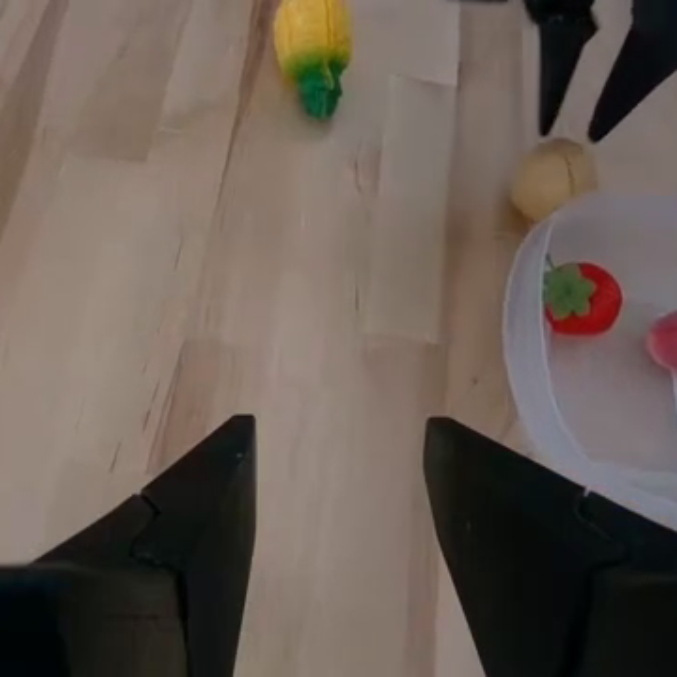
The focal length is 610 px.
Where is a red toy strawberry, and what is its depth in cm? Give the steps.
Location: (580, 292)
Edge pixels: (544, 299), (621, 299)
Size in pixels = 621 - 544 = 77 px
Physical size ≈ 3.7 cm
Distance = focal length × physical size / size in pixels = 610 × 3.7 / 77 = 29.3 cm
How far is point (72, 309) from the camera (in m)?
0.32
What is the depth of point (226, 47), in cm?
40.8
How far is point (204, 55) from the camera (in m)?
0.40
